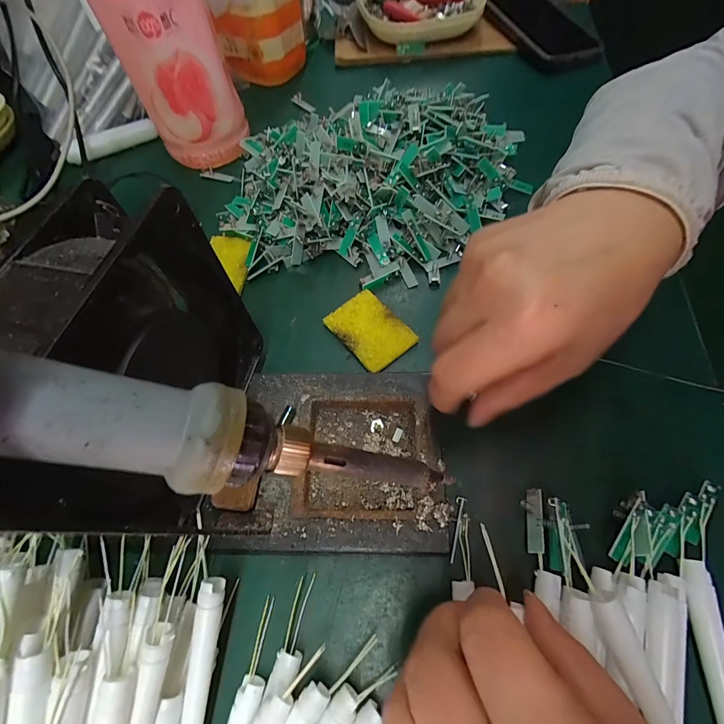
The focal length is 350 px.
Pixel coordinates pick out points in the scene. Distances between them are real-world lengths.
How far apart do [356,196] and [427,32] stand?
0.30 meters

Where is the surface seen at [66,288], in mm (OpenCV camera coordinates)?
(-91, -23, 109)

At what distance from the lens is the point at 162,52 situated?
0.26 meters

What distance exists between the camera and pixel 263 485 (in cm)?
19.6

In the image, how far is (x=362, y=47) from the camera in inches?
16.31

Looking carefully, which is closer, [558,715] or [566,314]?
[558,715]

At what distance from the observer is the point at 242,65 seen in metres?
0.39

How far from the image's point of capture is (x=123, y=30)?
24.9 cm

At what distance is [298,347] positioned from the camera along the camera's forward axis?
0.817 feet

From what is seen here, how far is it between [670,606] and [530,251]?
166 millimetres

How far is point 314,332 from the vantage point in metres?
0.25

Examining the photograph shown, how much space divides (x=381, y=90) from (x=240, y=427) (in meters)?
0.35

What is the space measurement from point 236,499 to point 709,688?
0.23m

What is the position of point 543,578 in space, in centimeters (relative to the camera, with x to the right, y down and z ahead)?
(8.8, 10.5, 17.2)

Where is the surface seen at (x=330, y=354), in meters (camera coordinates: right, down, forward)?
(-0.022, -0.005, 0.244)

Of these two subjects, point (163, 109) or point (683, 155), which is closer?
point (683, 155)

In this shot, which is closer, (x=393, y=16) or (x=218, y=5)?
(x=218, y=5)

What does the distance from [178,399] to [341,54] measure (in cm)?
49.4

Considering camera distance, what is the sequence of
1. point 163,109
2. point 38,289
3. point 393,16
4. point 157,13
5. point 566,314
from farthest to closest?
point 393,16 → point 163,109 → point 157,13 → point 566,314 → point 38,289

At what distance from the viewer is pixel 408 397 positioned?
0.702 ft

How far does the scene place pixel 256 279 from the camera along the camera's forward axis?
274 mm

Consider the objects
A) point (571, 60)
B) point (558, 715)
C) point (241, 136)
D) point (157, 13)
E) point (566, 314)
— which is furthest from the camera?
point (571, 60)

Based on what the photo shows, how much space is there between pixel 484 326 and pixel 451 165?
0.614ft
